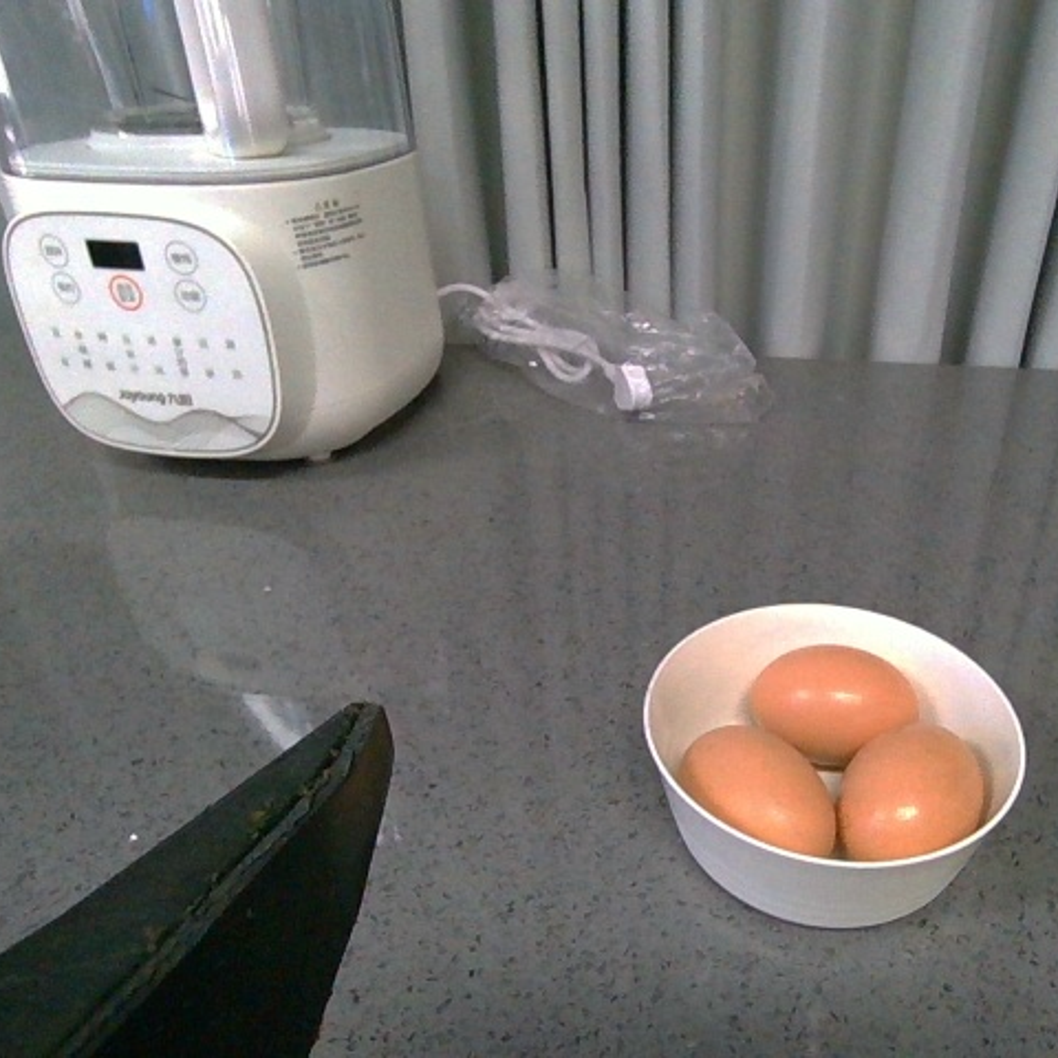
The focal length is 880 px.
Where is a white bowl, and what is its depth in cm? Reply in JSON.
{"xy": [695, 695], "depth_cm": 30.9}
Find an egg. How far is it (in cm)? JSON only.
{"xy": [739, 770], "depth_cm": 26.5}
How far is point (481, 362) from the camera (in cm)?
71.2
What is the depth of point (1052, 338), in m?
0.696
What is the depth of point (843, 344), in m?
0.730
